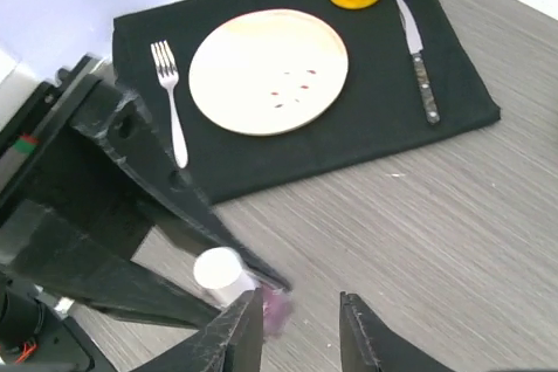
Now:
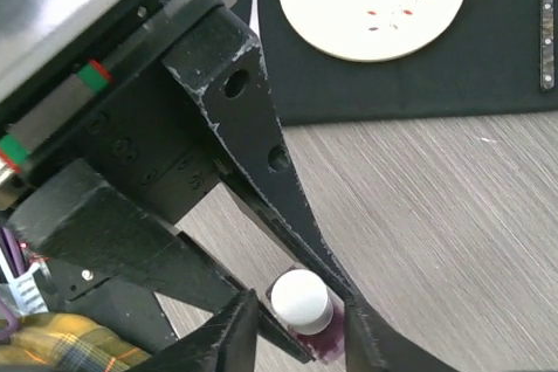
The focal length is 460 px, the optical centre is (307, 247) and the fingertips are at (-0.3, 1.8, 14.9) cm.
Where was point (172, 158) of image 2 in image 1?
[101, 206]
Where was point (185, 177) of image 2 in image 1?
[118, 222]
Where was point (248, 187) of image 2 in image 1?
[165, 210]
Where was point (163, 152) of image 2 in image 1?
[92, 203]
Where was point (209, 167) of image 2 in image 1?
[137, 216]
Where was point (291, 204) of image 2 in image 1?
[204, 217]
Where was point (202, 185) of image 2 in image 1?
[136, 231]
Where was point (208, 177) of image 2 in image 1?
[139, 223]
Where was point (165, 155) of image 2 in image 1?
[95, 205]
